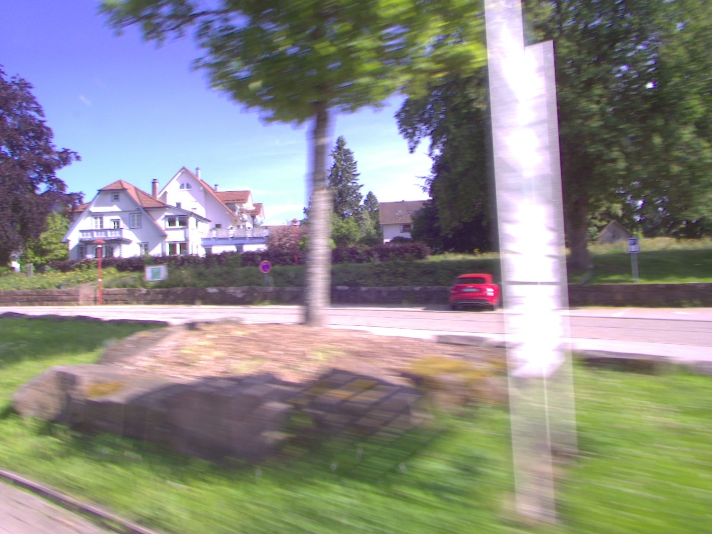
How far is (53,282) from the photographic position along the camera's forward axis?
2569cm

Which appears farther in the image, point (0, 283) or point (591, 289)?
point (0, 283)

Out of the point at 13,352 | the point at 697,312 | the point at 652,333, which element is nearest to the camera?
the point at 13,352

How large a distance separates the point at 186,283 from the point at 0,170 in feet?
50.3

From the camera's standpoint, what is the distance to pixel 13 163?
30035 mm

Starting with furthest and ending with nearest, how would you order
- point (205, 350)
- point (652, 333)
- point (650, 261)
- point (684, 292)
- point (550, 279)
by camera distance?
point (650, 261) → point (684, 292) → point (652, 333) → point (205, 350) → point (550, 279)

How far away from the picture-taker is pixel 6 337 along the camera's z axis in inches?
283

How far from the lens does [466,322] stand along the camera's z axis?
44.8 ft

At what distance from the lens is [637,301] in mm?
19451

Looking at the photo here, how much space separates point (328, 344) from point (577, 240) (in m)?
22.3

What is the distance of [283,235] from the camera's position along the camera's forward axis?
142ft

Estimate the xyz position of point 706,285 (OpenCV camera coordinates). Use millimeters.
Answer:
(13730, 702, 18337)

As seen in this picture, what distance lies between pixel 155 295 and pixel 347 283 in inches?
429

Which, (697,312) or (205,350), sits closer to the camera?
(205,350)

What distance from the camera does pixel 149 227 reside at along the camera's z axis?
1717 inches

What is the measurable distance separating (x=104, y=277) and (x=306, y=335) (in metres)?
27.4

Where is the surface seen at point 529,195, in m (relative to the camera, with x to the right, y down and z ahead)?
(1.05, -0.42, 2.81)

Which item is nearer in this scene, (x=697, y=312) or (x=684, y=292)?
(x=697, y=312)

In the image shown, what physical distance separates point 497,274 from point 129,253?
1384 inches

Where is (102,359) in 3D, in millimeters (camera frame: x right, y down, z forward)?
(-2880, 1015, 5013)

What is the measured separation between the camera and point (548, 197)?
3126mm

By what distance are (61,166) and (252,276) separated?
1676 centimetres

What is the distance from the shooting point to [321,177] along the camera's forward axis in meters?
5.92
